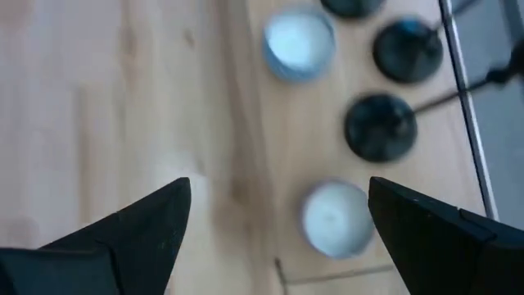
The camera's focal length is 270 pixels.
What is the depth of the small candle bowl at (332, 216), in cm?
22.5
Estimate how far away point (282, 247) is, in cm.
23.4
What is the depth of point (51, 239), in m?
0.26
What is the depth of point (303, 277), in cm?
23.3
